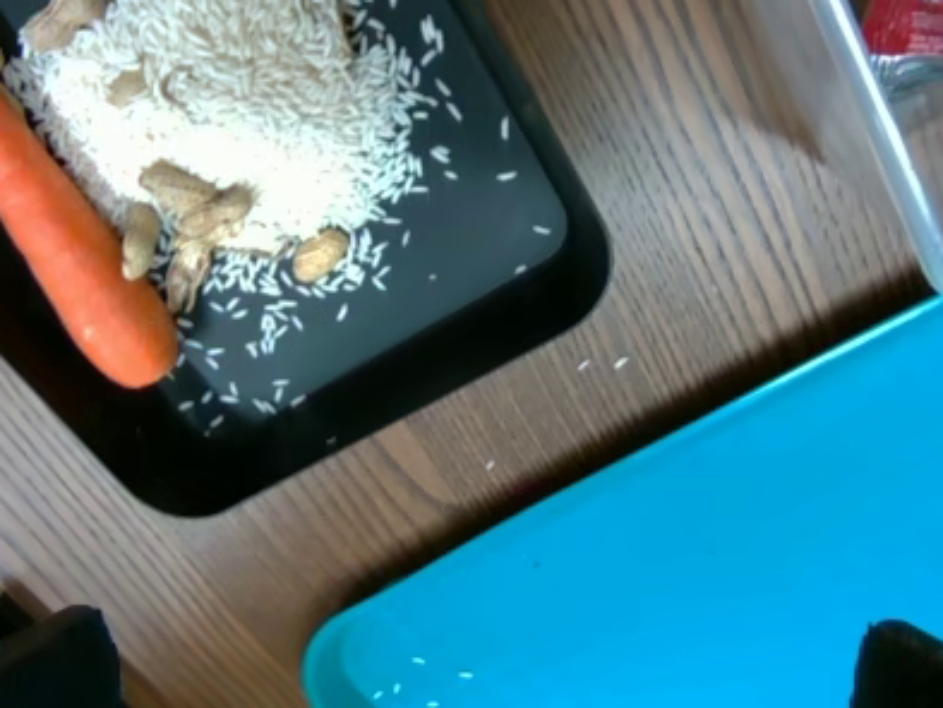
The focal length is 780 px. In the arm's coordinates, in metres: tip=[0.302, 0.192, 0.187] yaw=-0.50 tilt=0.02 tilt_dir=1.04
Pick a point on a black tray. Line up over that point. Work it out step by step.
Black tray: pixel (493, 284)
Going straight down, the gripper lands at: (486, 233)
Gap right in the picture ≈ 0.002 m
Gap up in the picture ≈ -0.019 m
Picture right, in the arm's axes = (cos(yaw), sin(yaw)) = (cos(-0.50), sin(-0.50)) = (0.878, -0.479)
Picture up, in the arm's axes = (-sin(yaw), cos(yaw)) = (0.479, 0.878)
Move = gap right · picture right + gap up · picture up = 0.002 · (0.878, -0.479) + (-0.019) · (0.479, 0.878) = (-0.007, -0.018) m
Target = tip + move = (0.302, 0.192) + (-0.007, -0.018) = (0.295, 0.174) m
Distance to move = √((-0.007)² + (-0.018)²) = 0.019 m
Lined up before moving (within 0.02 m)? 0.019 < 0.02, so yes
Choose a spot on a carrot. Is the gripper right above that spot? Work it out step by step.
Carrot: pixel (113, 315)
Going straight down, the gripper lands at: (486, 233)
Gap right in the picture ≈ -0.122 m
Gap up in the picture ≈ -0.022 m
Picture right, in the arm's axes = (cos(yaw), sin(yaw)) = (cos(-0.50), sin(-0.50)) = (0.878, -0.479)
Picture up, in the arm's axes = (-sin(yaw), cos(yaw)) = (0.479, 0.878)
Move = gap right · picture right + gap up · picture up = -0.122 · (0.878, -0.479) + (-0.022) · (0.479, 0.878) = (-0.118, 0.039) m
Target = tip + move = (0.302, 0.192) + (-0.118, 0.039) = (0.184, 0.231) m
Distance to move = √((-0.118)² + 0.039²) = 0.124 m
Lined up (within 0.02 m)? 0.124 ≥ 0.02, so no
